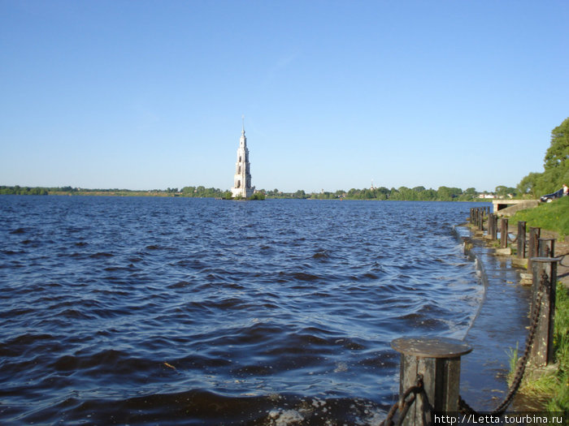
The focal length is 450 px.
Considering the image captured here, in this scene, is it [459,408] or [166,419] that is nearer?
[459,408]

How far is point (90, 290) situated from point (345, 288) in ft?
23.6

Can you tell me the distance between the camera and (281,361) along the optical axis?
721cm

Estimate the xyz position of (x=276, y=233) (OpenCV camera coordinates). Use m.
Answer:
(-0.60, 1.58, 34.59)

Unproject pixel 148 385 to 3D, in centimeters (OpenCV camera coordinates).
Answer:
(-191, 242, 627)

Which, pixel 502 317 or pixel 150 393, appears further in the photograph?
pixel 502 317

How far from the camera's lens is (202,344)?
804 cm

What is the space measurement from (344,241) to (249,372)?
70.9 feet

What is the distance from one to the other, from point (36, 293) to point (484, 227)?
92.7ft

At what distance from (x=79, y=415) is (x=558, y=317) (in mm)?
6592

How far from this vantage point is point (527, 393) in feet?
16.4

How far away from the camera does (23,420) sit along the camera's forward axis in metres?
5.25

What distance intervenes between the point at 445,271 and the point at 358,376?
1065 centimetres

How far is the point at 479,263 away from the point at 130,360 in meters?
11.6

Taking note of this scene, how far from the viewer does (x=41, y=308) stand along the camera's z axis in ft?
33.5

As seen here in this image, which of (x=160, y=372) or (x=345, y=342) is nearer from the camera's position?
(x=160, y=372)

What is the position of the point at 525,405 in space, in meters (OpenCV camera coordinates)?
(2.55, 2.04, 4.71)

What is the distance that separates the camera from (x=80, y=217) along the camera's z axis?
171 ft

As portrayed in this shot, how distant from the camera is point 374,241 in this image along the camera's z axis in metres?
27.9

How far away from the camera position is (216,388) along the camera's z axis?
6098 mm

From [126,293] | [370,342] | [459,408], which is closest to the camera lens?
[459,408]

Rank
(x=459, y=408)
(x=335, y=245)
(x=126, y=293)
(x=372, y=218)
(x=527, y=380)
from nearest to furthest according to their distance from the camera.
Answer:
(x=459, y=408)
(x=527, y=380)
(x=126, y=293)
(x=335, y=245)
(x=372, y=218)

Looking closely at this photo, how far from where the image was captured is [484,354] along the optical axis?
636 centimetres
